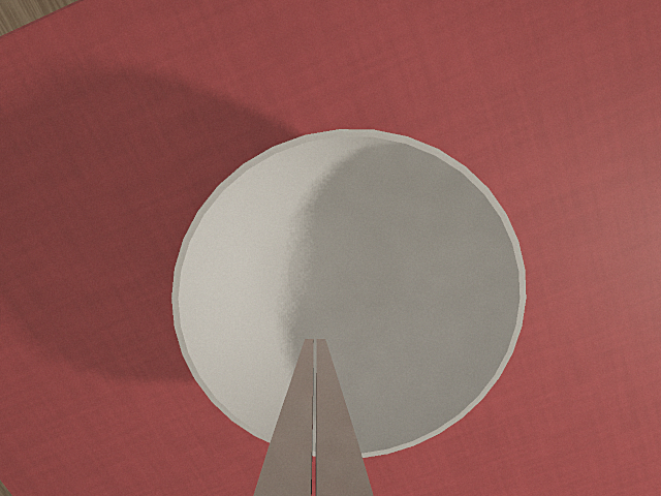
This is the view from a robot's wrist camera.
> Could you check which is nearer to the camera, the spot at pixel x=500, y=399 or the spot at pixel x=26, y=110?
spot at pixel x=26, y=110
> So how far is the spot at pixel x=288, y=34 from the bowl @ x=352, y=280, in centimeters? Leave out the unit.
14.0
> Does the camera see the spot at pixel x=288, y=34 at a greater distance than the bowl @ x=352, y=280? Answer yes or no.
No
